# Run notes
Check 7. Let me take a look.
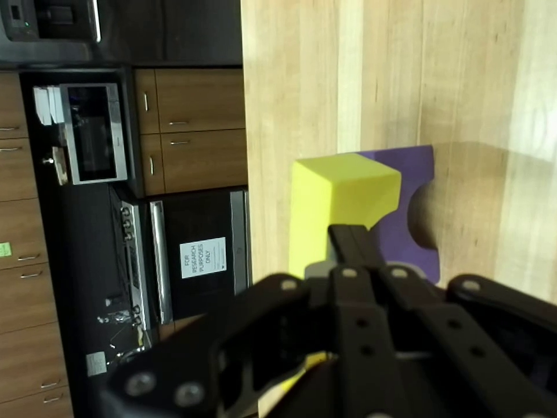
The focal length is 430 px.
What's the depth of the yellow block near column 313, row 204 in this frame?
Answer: About 19.3 cm from the camera.
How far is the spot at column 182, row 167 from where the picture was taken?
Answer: 247.0 cm.
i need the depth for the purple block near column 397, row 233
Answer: 21.9 cm or so.
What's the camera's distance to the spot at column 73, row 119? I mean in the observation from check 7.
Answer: About 240.7 cm.
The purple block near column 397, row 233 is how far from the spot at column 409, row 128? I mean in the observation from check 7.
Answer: Roughly 6.4 cm.
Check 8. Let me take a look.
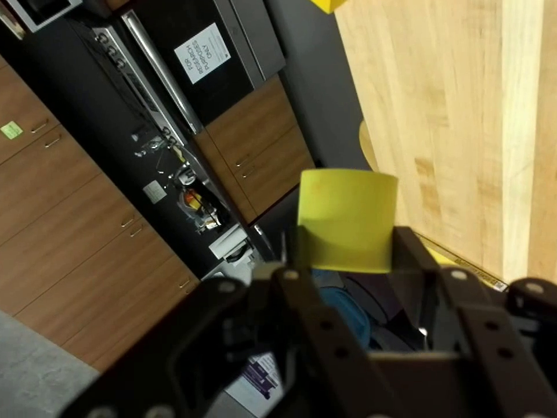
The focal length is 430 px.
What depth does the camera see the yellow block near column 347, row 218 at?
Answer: About 15.6 cm from the camera.
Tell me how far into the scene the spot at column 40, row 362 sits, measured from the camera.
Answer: The depth is 288.1 cm.
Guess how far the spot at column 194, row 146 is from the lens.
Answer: It's about 260.0 cm away.
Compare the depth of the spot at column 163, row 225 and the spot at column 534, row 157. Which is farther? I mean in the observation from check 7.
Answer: Farther: the spot at column 163, row 225
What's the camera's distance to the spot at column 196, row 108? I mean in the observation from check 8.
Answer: I'd estimate 249.6 cm.
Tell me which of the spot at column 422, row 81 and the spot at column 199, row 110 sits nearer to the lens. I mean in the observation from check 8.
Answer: The spot at column 422, row 81 sits closer.
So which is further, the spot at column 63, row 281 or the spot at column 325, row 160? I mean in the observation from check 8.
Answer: The spot at column 325, row 160, by depth.
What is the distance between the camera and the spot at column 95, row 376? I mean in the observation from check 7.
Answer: Estimated at 299.6 cm.
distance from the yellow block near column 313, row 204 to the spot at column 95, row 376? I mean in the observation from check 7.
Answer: About 331.3 cm, straight-line.
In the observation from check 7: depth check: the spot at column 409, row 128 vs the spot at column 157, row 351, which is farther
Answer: Farther: the spot at column 409, row 128
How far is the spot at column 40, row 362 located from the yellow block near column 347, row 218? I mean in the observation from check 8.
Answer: I'd say 334.7 cm.
